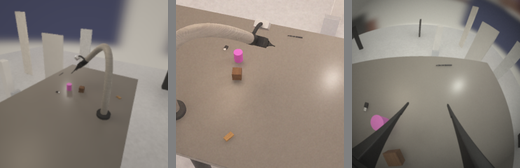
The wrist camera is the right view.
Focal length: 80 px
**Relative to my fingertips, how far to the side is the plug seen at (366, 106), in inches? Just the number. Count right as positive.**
-9.0

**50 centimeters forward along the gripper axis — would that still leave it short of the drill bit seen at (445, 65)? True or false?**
False.

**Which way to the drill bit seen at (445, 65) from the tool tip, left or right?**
right

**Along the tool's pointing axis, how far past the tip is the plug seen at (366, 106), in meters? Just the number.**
0.040

